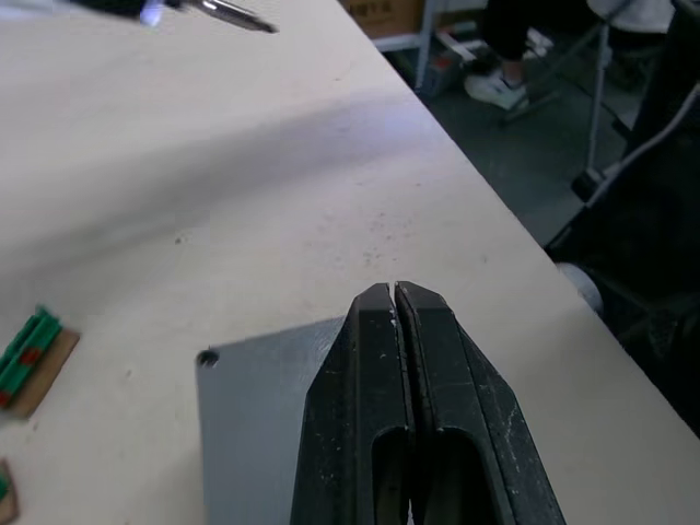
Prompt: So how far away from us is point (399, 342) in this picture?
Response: approximately 7.2 centimetres

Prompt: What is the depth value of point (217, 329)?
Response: approximately 23.1 centimetres

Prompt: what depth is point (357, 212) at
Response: approximately 28.5 centimetres

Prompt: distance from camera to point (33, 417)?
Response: approximately 20.1 centimetres

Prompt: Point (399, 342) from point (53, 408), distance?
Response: approximately 20.9 centimetres

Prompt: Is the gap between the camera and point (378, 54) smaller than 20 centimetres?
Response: no

